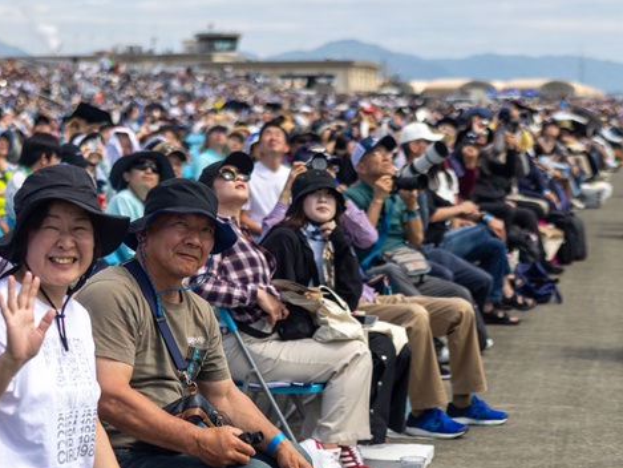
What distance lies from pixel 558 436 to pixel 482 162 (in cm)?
686

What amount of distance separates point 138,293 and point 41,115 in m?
12.2

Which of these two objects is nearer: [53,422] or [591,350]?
[53,422]

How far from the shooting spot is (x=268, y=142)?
11613 mm

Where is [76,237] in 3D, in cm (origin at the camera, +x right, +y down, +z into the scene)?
(-72, 1, 439)

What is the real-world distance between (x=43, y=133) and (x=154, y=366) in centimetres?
846

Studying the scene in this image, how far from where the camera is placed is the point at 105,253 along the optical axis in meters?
4.58

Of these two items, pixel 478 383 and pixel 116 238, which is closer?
pixel 116 238

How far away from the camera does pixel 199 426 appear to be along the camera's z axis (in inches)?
193

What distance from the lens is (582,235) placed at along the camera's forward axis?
1949 centimetres

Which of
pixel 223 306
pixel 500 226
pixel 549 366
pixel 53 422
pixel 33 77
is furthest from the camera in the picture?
pixel 33 77

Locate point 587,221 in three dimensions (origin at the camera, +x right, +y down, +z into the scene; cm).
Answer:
(482, -21, 2561)

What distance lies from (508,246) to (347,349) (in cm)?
811

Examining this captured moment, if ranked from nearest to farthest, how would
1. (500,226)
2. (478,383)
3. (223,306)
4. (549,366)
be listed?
(223,306) → (478,383) → (549,366) → (500,226)

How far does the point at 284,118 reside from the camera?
55.0ft

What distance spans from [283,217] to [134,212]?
4.14ft

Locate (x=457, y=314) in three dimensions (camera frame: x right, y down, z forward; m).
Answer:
(0.92, 0.51, 9.15)

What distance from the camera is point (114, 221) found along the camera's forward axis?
448 centimetres

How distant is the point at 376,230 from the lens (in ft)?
32.0

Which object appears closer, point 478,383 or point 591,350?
point 478,383

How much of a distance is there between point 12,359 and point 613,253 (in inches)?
676

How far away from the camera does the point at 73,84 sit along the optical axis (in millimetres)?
69965

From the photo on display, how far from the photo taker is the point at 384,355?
794 centimetres
